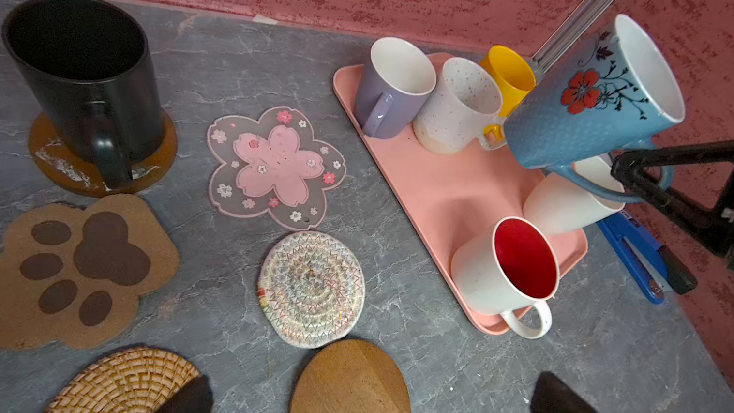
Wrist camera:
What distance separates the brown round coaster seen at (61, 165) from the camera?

27.9 cm

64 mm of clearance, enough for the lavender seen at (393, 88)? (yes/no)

no

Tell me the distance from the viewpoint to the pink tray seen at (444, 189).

44.6 cm

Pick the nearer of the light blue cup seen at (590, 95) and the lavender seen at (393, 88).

the light blue cup

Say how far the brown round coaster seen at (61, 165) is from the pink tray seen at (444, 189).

40.0 cm

